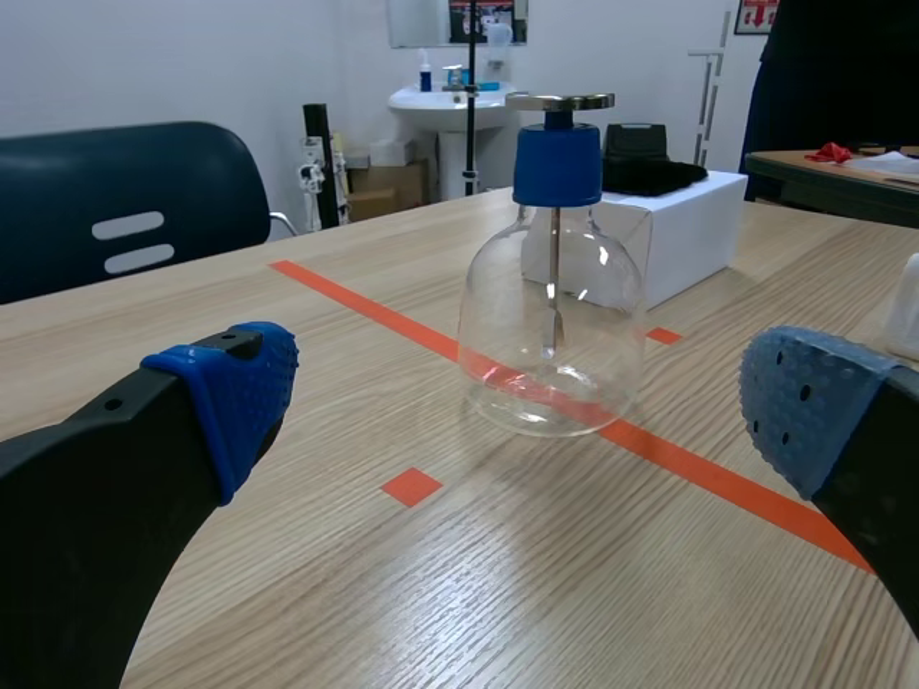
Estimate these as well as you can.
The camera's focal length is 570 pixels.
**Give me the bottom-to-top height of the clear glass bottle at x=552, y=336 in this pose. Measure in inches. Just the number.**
4.2

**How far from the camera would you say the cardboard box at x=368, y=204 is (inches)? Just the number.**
95.7

